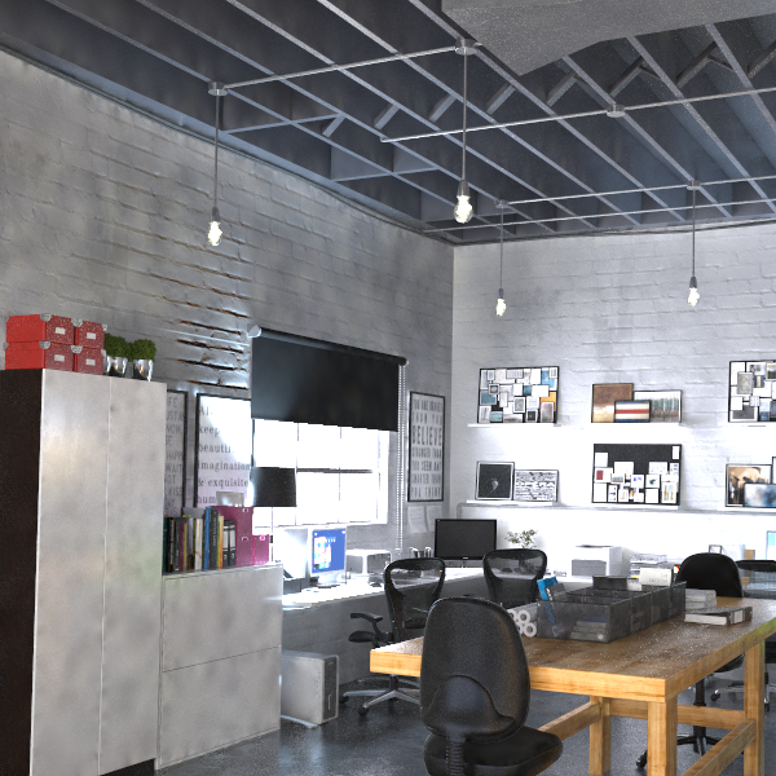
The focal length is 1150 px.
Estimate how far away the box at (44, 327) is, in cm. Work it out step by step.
Endpoints: (6, 328), (73, 329)
Actual size ≈ 32.7 cm
Apparent size = √((73 − 6)² + (329 − 328)²) = 67 px
Depth = focal length × actual size / apparent size = 1150 × 32.7 / 67 = 561.3 cm
